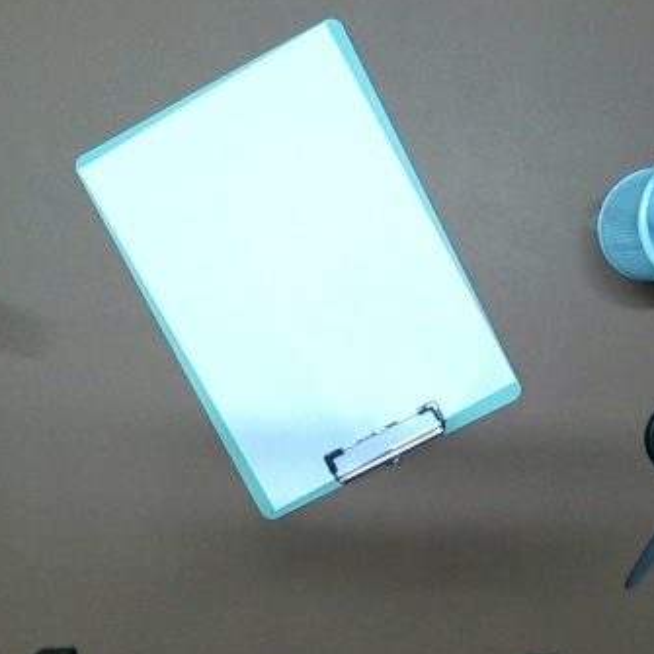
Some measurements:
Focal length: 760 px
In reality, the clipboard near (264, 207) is 22.1 cm wide.
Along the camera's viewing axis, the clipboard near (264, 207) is 56.0 cm out.
